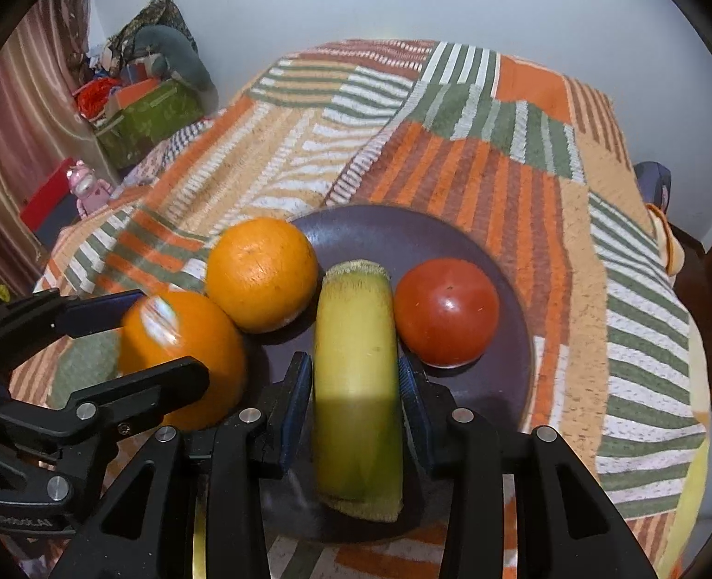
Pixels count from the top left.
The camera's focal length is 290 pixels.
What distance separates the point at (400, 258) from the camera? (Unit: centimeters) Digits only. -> 16.8
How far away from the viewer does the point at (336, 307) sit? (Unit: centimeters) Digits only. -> 11.8
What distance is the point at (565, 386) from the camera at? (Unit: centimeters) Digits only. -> 11.9
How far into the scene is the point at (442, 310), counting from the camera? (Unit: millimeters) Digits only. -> 110
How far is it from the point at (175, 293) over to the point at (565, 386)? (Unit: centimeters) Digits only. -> 20.3
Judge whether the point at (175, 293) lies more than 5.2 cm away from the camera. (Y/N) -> Y.
